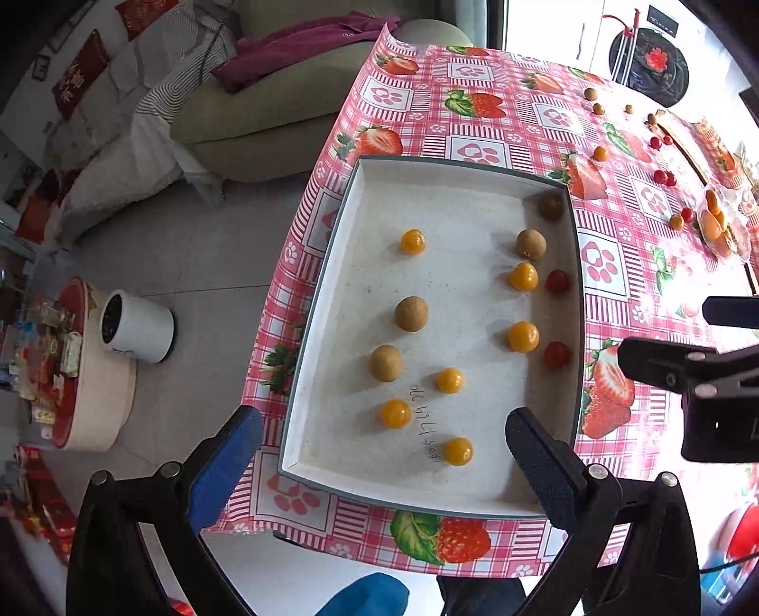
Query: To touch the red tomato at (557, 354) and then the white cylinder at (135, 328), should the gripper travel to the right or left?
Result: left
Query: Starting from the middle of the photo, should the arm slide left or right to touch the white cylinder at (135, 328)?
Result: left
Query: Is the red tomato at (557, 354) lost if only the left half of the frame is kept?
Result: yes
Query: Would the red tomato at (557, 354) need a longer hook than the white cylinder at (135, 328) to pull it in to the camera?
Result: no
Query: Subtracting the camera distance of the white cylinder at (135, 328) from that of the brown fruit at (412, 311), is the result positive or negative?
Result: negative
